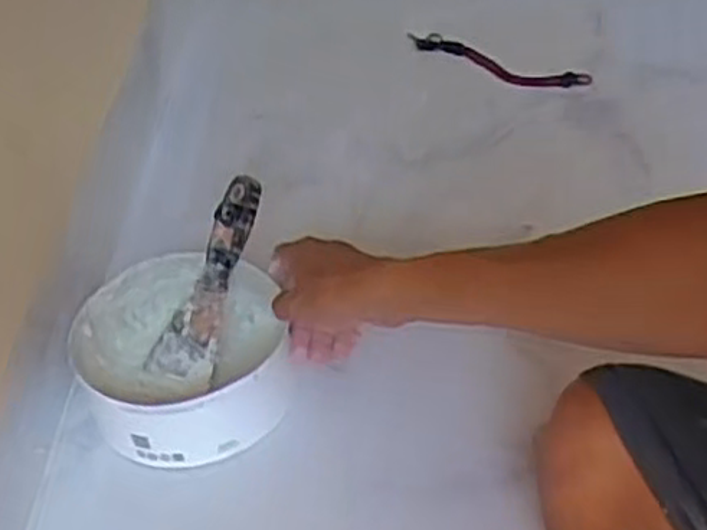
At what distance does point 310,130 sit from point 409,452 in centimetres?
48.1

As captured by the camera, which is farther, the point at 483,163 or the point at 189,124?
the point at 189,124

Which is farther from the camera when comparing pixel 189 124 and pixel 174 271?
pixel 189 124

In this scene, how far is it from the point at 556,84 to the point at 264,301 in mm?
448

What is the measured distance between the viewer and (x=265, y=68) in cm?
120.6

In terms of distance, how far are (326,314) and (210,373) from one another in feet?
0.521

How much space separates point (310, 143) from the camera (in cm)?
106.3

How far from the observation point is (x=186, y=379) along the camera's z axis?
79.3cm

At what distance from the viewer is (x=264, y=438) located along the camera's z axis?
0.718 m

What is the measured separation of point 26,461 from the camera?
30.04 inches

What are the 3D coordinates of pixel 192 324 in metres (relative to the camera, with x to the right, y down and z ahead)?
(-0.137, 0.051, 0.806)

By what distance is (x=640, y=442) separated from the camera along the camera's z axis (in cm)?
53.8

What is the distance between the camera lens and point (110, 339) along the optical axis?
32.39 inches

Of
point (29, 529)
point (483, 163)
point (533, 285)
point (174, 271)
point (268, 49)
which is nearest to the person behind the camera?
point (533, 285)

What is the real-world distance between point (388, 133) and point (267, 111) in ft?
0.479

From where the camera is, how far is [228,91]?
1209mm

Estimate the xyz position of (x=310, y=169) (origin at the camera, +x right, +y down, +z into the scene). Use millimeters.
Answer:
(-49, -108, 1069)

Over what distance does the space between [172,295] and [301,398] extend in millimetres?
207

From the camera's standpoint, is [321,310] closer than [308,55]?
Yes

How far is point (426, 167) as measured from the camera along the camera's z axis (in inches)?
40.78

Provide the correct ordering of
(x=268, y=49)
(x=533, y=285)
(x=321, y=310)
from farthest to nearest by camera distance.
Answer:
(x=268, y=49) → (x=321, y=310) → (x=533, y=285)

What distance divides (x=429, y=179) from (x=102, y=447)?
0.472m

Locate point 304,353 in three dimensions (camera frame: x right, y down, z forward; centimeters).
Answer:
(-3.8, 6.9, 73.9)
